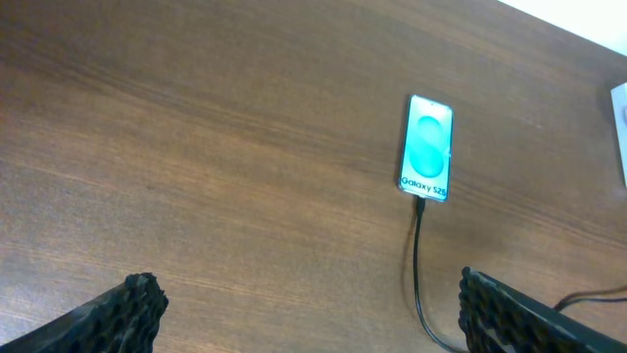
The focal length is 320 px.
Laterally, the phone lies away from the gripper tips by 148 millimetres to the right.
The remaining forward travel before the fingers are even with the phone is 320 millimetres.
